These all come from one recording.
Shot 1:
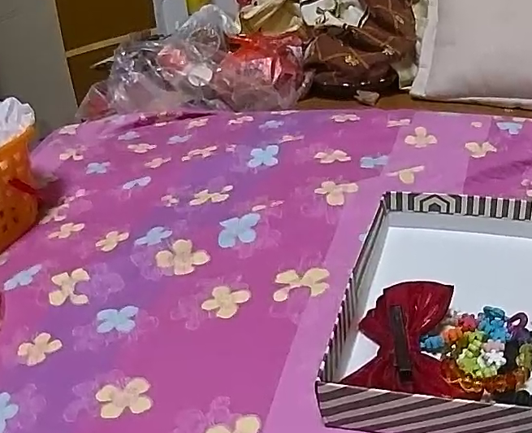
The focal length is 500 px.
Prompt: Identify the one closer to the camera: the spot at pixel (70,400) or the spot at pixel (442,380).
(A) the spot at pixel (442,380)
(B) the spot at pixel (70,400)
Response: (A) the spot at pixel (442,380)

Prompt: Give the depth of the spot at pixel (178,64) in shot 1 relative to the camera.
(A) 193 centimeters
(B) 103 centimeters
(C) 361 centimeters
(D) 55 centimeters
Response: (B) 103 centimeters

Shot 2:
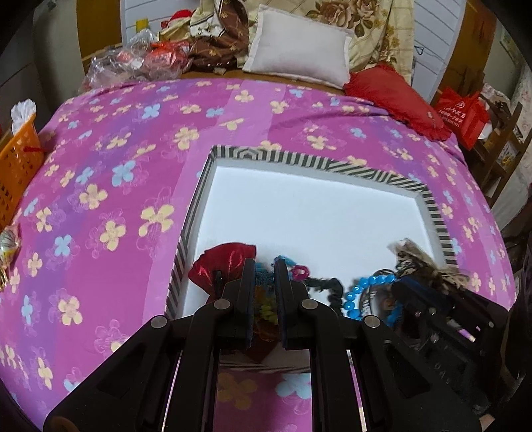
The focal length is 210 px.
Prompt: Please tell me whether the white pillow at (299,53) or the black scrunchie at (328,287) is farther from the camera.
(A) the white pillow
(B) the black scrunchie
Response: (A) the white pillow

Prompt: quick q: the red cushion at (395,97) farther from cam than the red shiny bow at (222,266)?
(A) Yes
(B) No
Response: (A) Yes

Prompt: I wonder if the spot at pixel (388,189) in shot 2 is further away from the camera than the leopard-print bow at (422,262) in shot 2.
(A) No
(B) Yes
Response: (B) Yes

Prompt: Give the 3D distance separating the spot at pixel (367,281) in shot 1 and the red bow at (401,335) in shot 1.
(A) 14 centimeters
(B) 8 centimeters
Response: (B) 8 centimeters

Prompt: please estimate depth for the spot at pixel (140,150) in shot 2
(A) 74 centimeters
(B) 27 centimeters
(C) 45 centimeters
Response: (B) 27 centimeters

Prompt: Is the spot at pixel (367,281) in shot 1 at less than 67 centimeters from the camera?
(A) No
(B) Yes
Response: (B) Yes

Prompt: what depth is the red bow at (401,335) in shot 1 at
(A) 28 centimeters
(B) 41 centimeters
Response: (A) 28 centimeters

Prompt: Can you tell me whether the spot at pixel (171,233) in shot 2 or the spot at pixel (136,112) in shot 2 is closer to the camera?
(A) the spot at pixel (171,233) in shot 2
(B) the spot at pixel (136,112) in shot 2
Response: (A) the spot at pixel (171,233) in shot 2

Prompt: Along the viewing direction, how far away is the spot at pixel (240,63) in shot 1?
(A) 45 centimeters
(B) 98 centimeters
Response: (B) 98 centimeters

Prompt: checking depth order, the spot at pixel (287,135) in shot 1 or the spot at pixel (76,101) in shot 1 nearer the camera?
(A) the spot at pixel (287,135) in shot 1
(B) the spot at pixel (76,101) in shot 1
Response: (A) the spot at pixel (287,135) in shot 1

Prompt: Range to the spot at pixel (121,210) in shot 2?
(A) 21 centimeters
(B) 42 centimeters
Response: (A) 21 centimeters

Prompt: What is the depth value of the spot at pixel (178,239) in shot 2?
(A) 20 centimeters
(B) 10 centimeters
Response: (A) 20 centimeters

